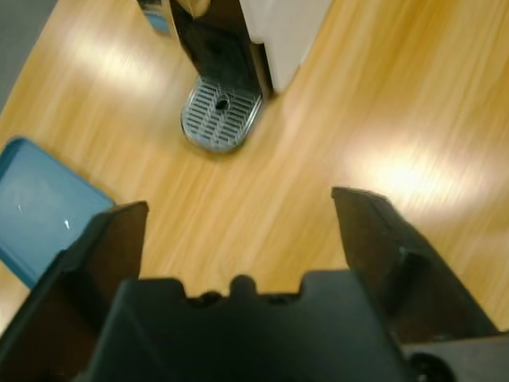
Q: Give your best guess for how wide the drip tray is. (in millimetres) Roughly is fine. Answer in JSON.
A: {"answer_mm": 87}
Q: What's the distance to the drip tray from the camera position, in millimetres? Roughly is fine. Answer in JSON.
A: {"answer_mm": 305}
